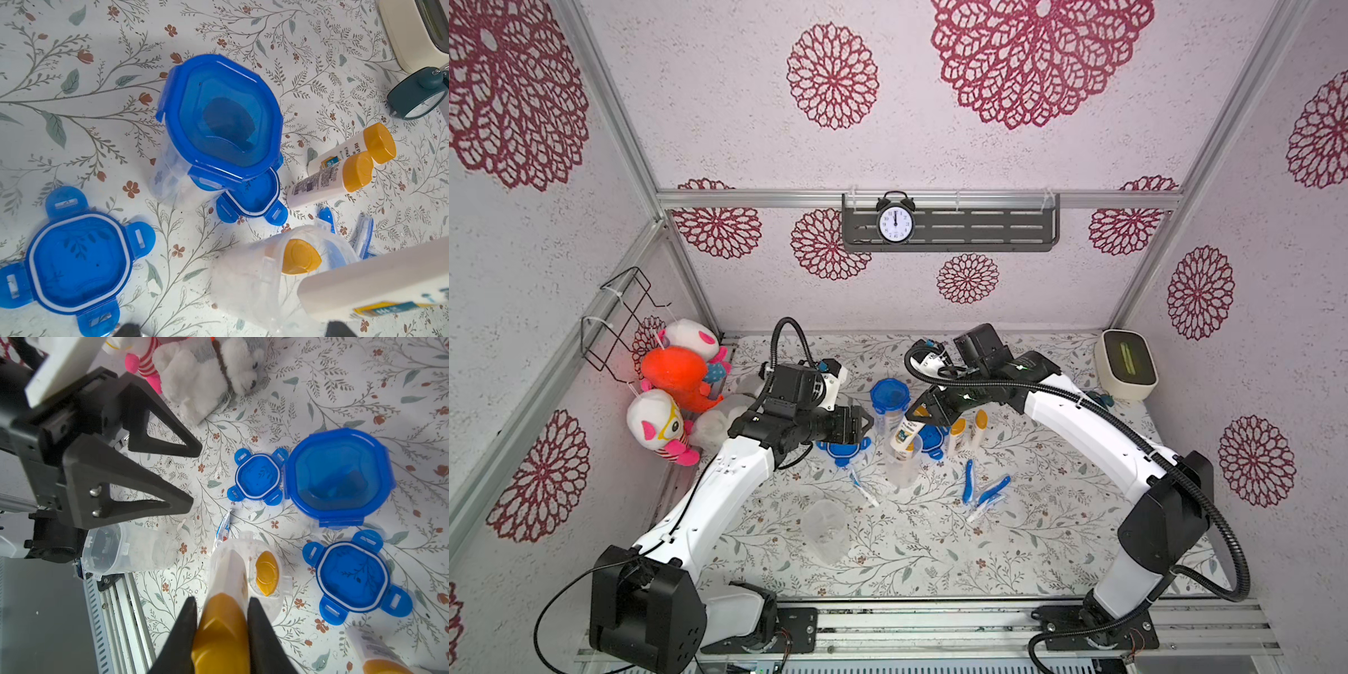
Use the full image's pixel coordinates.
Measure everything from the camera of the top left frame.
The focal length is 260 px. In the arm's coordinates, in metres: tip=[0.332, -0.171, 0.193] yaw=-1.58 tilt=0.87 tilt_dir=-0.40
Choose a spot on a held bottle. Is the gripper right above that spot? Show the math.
Held bottle: at (409, 269)
Spot straight below the gripper: (164, 300)
Error right in the picture ~ 0.076 m
Error up in the picture ~ 0.022 m
Picture right, in the arm's axes = (cos(yaw), sin(yaw)) = (cos(-1.58), sin(-1.58)) = (-0.009, -1.000)
Picture up, in the arm's axes = (-sin(yaw), cos(yaw)) = (1.000, -0.009)
Move = error right * picture right + error up * picture up = 0.076 * (-0.009, -1.000) + 0.022 * (1.000, -0.009) = (0.021, -0.076) m
Goal = tip + move = (0.332, -0.171) + (0.021, -0.076) = (0.353, -0.247) m
Distance to move = sqrt(0.021**2 + (-0.076)**2) = 0.079 m
Lined up (within 0.02 m)? 0.079 >= 0.02, so no
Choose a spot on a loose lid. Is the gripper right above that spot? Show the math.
Loose lid: at (76, 257)
Spot straight below the gripper: (164, 300)
Error right in the picture ~ -0.080 m
Error up in the picture ~ 0.037 m
Picture right, in the arm's axes = (cos(yaw), sin(yaw)) = (cos(-1.58), sin(-1.58)) = (-0.009, -1.000)
Picture up, in the arm's axes = (-sin(yaw), cos(yaw)) = (1.000, -0.009)
Move = error right * picture right + error up * picture up = -0.080 * (-0.009, -1.000) + 0.037 * (1.000, -0.009) = (0.038, 0.080) m
Goal = tip + move = (0.332, -0.171) + (0.038, 0.080) = (0.370, -0.091) m
Distance to move = sqrt(0.038**2 + 0.080**2) = 0.089 m
Lined up (within 0.02 m)? 0.089 >= 0.02, so no
